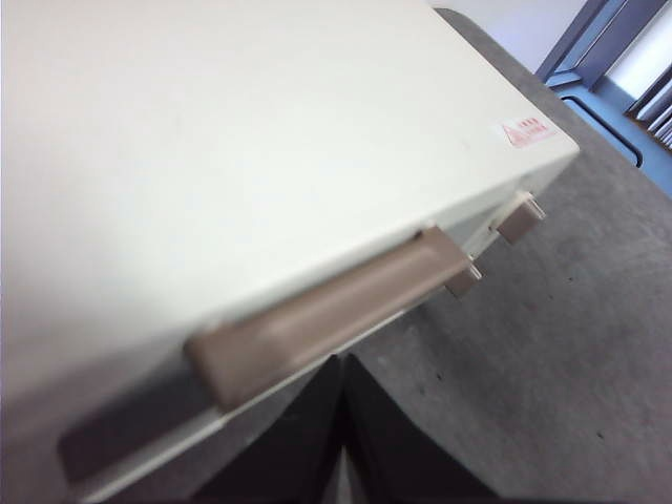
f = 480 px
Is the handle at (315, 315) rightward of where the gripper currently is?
no
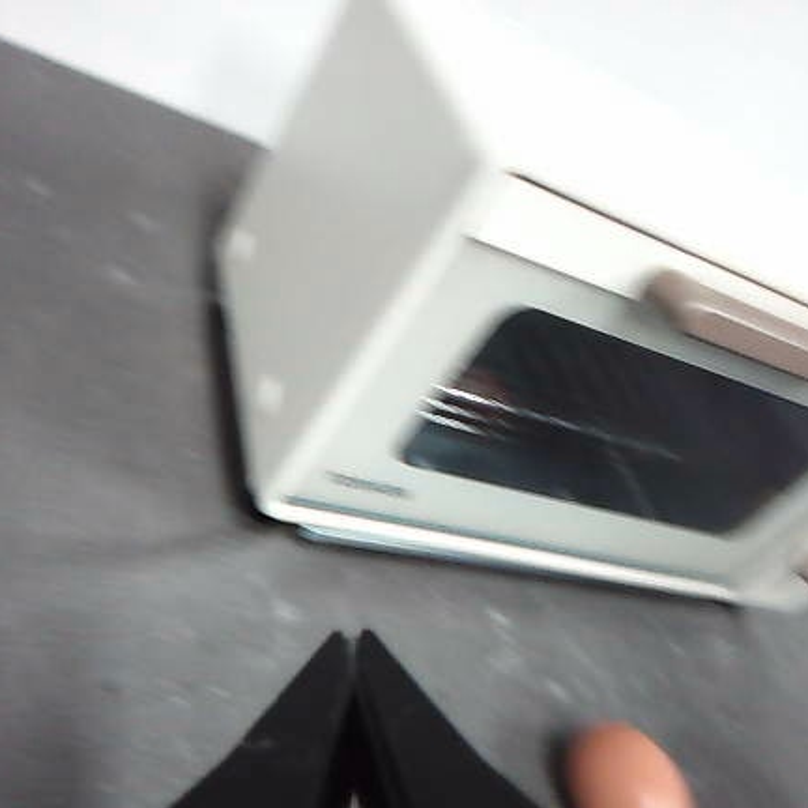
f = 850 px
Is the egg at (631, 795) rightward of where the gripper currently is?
yes
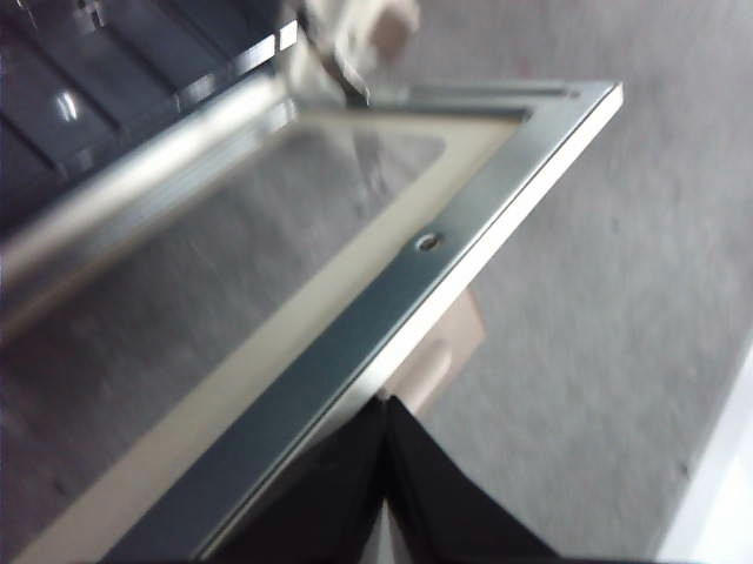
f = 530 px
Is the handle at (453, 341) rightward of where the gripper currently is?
yes
